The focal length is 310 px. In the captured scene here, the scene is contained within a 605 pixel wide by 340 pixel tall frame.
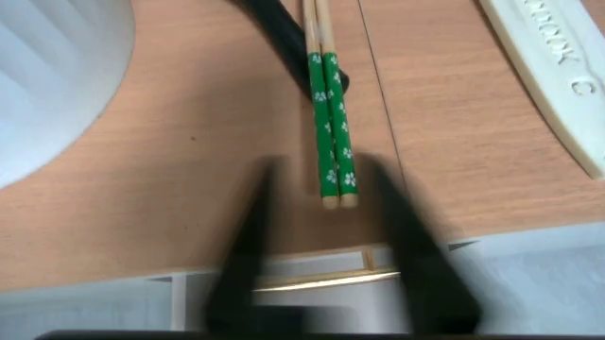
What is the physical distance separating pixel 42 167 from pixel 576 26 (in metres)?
0.27

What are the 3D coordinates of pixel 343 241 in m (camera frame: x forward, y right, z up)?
(0.122, 0.017, -0.029)

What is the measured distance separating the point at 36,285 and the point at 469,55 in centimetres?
22.5

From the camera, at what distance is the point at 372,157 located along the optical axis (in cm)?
13.8

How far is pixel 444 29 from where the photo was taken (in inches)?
6.63

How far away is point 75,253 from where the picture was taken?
128 millimetres

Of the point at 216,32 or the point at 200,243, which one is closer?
the point at 200,243

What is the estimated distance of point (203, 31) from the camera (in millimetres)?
176

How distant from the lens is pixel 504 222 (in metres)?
0.12

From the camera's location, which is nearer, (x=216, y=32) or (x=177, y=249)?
(x=177, y=249)

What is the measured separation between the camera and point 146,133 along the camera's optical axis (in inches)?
5.91

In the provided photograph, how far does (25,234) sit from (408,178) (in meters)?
0.17

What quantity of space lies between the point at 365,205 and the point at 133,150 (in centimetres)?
11.0

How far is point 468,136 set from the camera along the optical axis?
14.0 centimetres

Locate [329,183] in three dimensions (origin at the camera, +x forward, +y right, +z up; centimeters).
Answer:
(10.5, 1.0, -0.5)

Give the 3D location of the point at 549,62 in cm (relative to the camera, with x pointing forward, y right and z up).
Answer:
(14.5, 11.7, 5.0)

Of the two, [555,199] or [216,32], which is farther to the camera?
[216,32]

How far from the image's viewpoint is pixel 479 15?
17.1cm

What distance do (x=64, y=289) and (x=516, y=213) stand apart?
0.611ft

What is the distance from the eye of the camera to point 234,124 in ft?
0.49

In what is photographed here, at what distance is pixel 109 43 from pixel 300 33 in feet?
0.31
